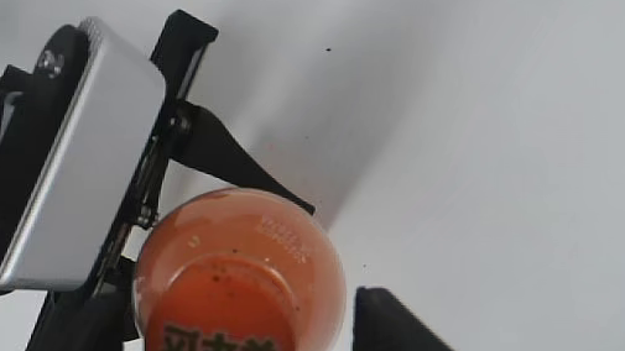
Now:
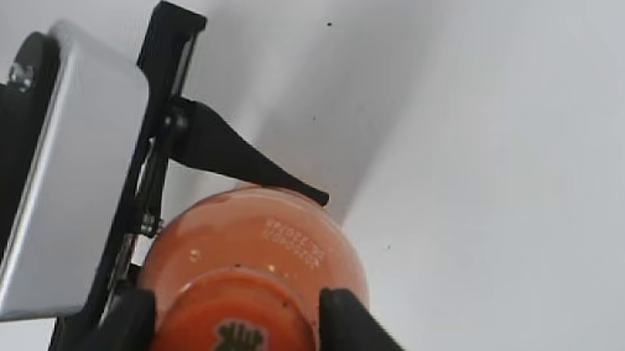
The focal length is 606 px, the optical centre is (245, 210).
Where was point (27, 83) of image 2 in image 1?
[57, 70]
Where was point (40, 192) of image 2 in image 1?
[58, 171]
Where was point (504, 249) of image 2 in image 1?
[474, 277]
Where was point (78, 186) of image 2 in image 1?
[93, 169]
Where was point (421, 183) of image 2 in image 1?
[402, 207]
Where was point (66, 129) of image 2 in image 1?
[88, 116]
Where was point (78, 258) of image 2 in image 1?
[85, 237]
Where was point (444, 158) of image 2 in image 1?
[426, 186]
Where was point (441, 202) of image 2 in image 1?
[419, 227]
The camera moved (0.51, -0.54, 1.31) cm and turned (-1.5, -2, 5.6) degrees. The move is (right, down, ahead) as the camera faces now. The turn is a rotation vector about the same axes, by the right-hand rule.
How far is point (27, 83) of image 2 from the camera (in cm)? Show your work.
Match in image 1: (57, 70)
Lens distortion: small
With the camera's turn undone = (57, 70) rotated by (1.5, 2, -5.6) degrees = (65, 73)
Disparity in x = 65 - 27 = 38 px
Pixels from centre = 65 - 245 = -180 px
Depth = (focal length × move right - pixels from centre × move ahead) / disparity = (606 × 0.51 - (-180) × 1.31) / 38 = (309.06 - (-235.8)) / 38 = 544.86 / 38 = 14.3 cm
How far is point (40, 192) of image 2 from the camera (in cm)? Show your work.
Match in image 1: (58, 171)
Lens distortion: small
With the camera's turn undone = (58, 171) rotated by (1.5, 2, -5.6) degrees = (77, 173)
Disparity in x = 77 - 40 = 37 px
Pixels from centre = 77 - 245 = -168 px
Depth = (focal length × move right - pixels from centre × move ahead) / disparity = (606 × 0.51 - (-168) × 1.31) / 37 = (309.06 - (-220.08)) / 37 = 529.14 / 37 = 14.3 cm
